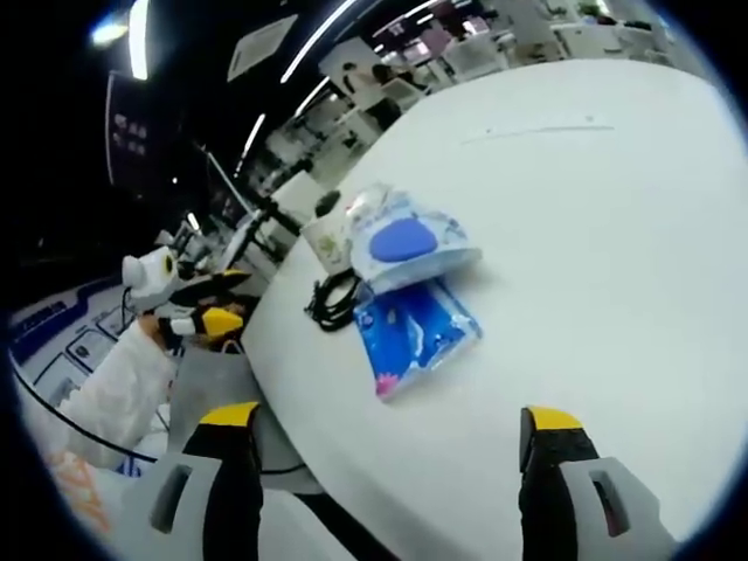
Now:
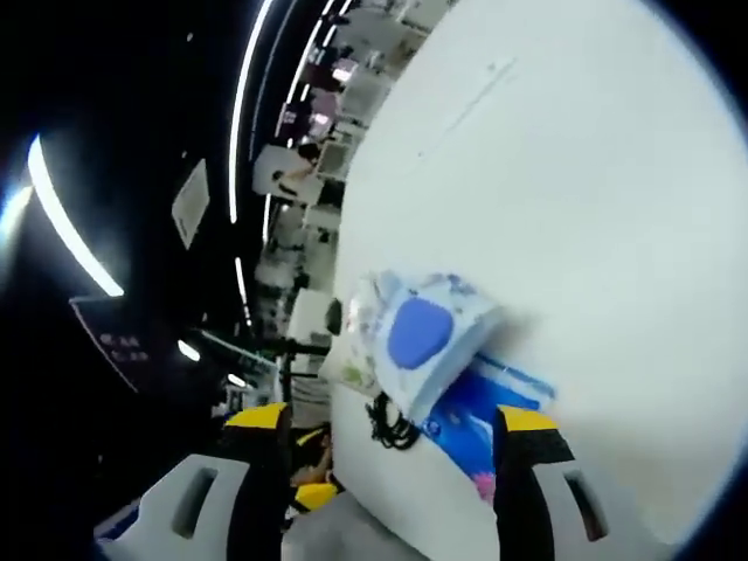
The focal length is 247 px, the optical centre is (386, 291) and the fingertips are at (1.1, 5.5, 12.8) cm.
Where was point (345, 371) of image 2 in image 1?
[324, 240]
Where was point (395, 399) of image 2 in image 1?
[360, 273]
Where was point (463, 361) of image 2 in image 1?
[427, 271]
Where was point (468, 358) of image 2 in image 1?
[432, 272]
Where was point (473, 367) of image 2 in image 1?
[429, 285]
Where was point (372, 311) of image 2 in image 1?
[371, 211]
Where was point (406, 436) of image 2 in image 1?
[335, 320]
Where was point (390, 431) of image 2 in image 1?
[325, 310]
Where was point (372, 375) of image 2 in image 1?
[342, 254]
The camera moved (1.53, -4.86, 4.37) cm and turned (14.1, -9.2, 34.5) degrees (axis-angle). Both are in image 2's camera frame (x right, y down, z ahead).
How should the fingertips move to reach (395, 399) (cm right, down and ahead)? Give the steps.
Match in image 1: (360, 273)
Lens distortion: too large to triangulate
Depth by eye ≈ 19.6 cm
Right of the camera ≈ 0.8 cm
Down from the camera ≈ 9.2 cm
Offset = (right, down, depth) - fingertips = (0.8, 9.2, 19.6) - (1.1, 5.5, 12.8) = (-0.3, 3.7, 6.8) cm
Between the fingers? no
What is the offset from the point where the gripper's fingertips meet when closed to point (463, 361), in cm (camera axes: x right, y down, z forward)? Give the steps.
Match in image 1: (427, 271)
Lens distortion: too large to triangulate
Depth by eye ≈ 16.4 cm
Right of the camera ≈ 5.4 cm
Down from the camera ≈ 5.0 cm
Offset = (right, down, depth) - fingertips = (5.4, 5.0, 16.4) - (1.1, 5.5, 12.8) = (4.3, -0.5, 3.6) cm
Between the fingers? no
